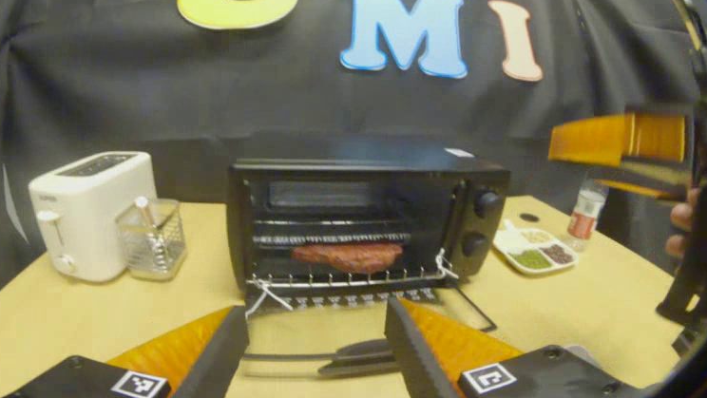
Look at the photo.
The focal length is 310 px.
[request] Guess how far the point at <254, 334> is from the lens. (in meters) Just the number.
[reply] 0.311
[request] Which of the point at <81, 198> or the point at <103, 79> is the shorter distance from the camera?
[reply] point at <81, 198>
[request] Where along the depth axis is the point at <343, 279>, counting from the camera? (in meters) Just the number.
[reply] 0.388
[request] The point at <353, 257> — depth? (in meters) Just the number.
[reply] 0.365
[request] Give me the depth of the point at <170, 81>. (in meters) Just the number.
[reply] 0.553
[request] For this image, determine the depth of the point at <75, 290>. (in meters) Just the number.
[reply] 0.286
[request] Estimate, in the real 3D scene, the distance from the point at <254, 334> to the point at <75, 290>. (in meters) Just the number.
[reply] 0.287
